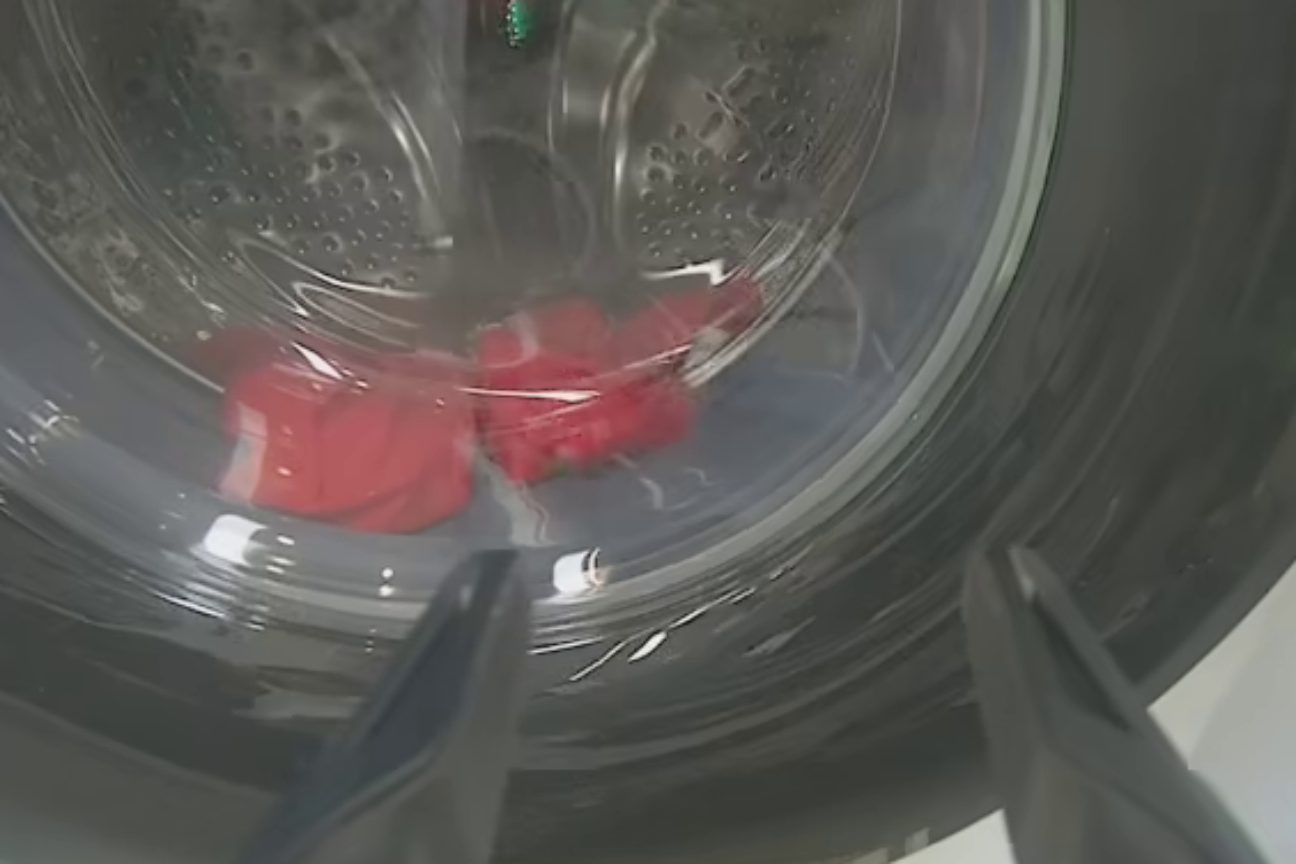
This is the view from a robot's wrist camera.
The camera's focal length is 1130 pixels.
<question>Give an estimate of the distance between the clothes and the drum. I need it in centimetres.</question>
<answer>The clothes and the drum are 8.2 centimetres apart.</answer>
